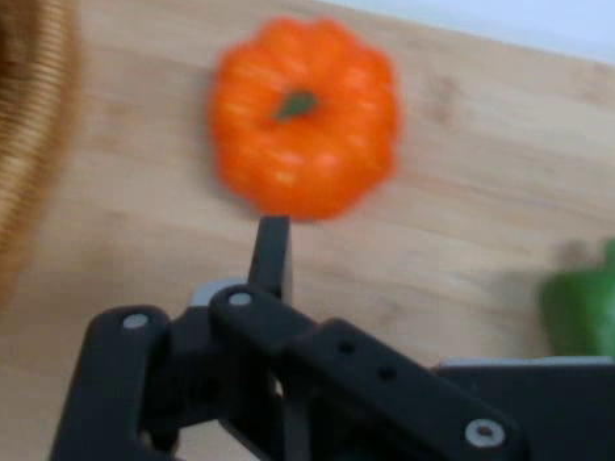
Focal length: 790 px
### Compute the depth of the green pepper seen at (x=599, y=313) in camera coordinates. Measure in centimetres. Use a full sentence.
From the viewpoint of this photo, the green pepper seen at (x=599, y=313) is 26.4 cm away.

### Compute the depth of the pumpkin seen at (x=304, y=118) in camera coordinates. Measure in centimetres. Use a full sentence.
From the viewpoint of this photo, the pumpkin seen at (x=304, y=118) is 30.1 cm away.

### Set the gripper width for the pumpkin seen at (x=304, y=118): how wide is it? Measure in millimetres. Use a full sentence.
Edge to edge, the pumpkin seen at (x=304, y=118) spans 76 mm.

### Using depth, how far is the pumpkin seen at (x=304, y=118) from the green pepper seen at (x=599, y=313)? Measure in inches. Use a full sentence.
The distance separating the pumpkin seen at (x=304, y=118) and the green pepper seen at (x=599, y=313) is roughly 4.9 in.

